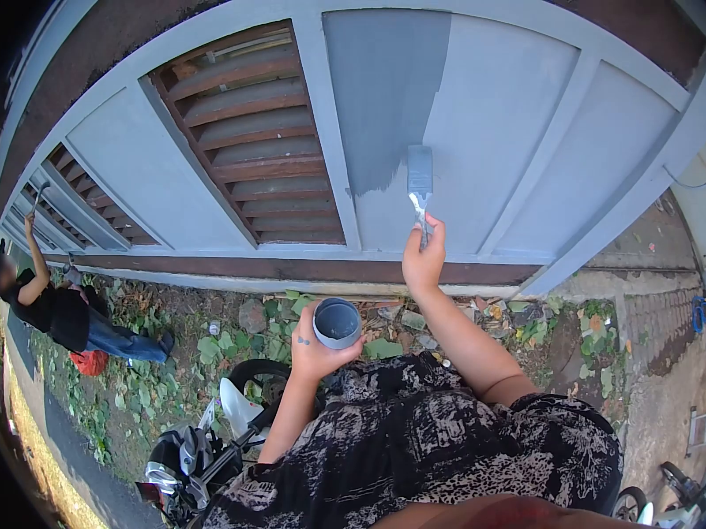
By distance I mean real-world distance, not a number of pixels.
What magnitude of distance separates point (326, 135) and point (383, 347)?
113.6cm

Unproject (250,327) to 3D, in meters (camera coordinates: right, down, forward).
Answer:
(-0.617, 0.371, 1.510)

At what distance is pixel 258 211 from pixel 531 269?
1.165 meters

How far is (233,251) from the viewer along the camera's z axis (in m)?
1.079

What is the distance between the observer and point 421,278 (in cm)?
43.9

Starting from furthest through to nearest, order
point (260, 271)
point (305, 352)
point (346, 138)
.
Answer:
1. point (260, 271)
2. point (346, 138)
3. point (305, 352)

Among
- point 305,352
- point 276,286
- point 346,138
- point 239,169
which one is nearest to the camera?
point 305,352

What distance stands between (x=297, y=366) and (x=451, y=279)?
3.277ft

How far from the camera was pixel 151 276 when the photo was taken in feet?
5.481

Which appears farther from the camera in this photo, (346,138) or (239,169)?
(239,169)

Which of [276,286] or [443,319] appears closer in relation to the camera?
[443,319]

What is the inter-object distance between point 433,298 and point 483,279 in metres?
0.915

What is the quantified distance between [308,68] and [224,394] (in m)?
1.147

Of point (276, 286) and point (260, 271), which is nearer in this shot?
point (260, 271)

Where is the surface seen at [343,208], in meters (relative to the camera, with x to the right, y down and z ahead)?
(-0.029, -0.157, 0.750)

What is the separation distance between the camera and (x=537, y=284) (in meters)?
1.102

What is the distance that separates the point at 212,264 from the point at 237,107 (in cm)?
100.2

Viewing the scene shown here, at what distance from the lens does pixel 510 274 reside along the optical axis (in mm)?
1120

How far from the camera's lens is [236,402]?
0.898m

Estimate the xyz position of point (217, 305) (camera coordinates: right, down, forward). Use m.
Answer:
(-0.897, 0.272, 1.620)

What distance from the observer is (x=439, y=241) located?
44.7cm

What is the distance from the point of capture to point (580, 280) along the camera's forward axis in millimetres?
1355

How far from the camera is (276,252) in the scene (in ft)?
3.492
